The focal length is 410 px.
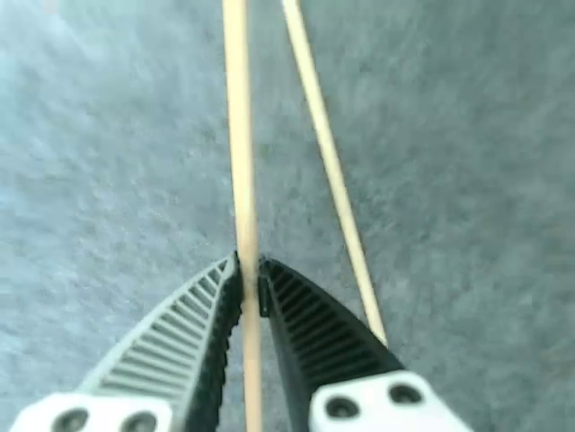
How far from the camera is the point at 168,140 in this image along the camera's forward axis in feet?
0.577

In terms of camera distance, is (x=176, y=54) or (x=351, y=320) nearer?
(x=351, y=320)

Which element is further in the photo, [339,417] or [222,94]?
[222,94]

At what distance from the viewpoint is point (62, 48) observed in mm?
165

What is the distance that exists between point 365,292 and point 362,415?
130mm

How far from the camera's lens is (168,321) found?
0.099 m

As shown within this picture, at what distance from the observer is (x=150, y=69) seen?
0.168 metres

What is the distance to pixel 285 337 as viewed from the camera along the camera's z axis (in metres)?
0.096

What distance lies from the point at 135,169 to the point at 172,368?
0.371 ft

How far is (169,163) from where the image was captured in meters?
0.179

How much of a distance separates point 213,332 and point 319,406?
0.116 feet

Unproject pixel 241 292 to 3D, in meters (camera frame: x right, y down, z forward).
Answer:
(-0.012, 0.025, 0.130)

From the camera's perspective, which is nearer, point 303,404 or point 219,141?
point 303,404

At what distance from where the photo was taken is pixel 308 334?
0.313 feet

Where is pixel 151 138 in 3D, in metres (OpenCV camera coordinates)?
(-0.055, -0.032, 0.175)

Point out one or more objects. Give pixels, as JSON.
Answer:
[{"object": "wooden chopstick", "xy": [237, 163]}]

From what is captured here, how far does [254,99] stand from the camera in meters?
0.172
